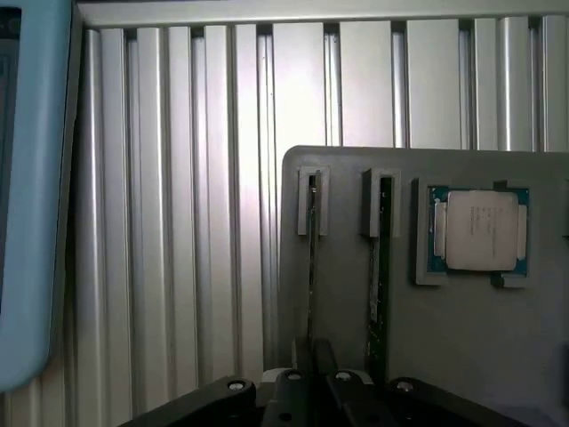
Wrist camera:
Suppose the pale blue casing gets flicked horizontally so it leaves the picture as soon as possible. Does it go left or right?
left
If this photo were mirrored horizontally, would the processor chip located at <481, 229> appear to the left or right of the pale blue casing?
left
